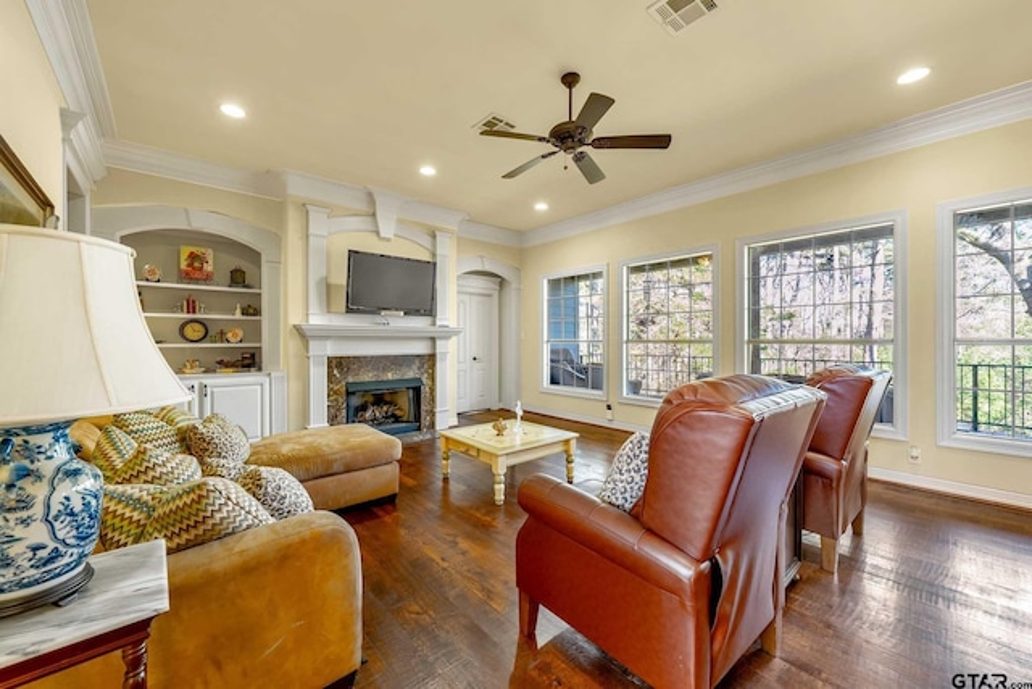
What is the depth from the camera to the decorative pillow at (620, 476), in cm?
143.5
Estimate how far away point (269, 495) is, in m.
1.645
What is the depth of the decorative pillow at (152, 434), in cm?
211.1
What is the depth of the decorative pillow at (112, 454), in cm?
163.4
